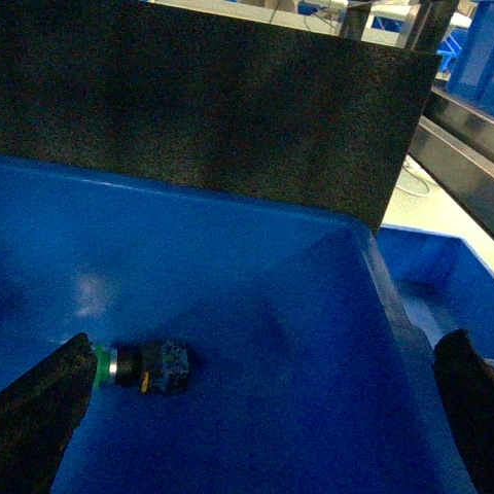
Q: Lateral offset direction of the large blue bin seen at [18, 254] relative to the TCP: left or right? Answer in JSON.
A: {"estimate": "left"}
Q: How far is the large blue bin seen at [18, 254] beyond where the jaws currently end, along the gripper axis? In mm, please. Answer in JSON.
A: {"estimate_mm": 200}
